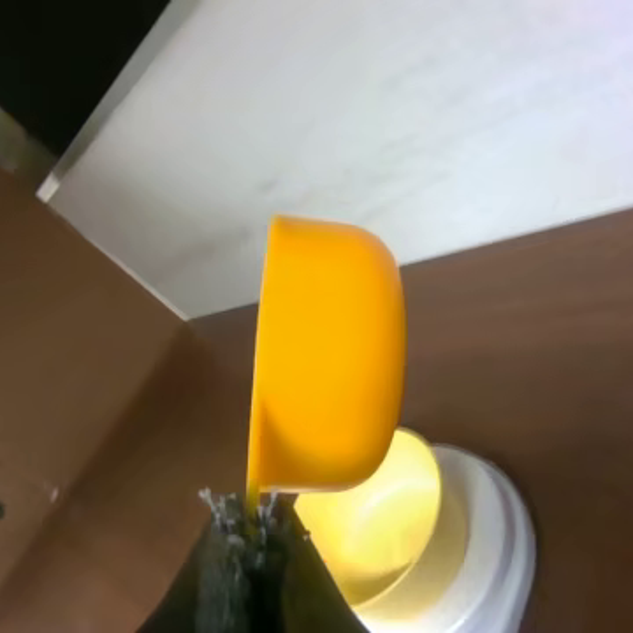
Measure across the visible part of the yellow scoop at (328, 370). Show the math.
True span ≈ 5.2 cm
Edge pixels: (319, 489), (340, 224)
Apparent span = sqrt((340 - 319)^2 + (489 - 224)^2) = 266 px
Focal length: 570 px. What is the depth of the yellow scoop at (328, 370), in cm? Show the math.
Depth = focal length * true span / apparent span = 570 * 5.2 / 266 = 11.1 cm
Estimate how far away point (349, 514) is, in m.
0.401
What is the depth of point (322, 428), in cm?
10.2
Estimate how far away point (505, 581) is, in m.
0.316
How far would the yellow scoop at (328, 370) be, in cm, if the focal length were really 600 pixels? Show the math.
Depth = focal length * true span / apparent span = 600 * 5.2 / 266 = 11.7 cm
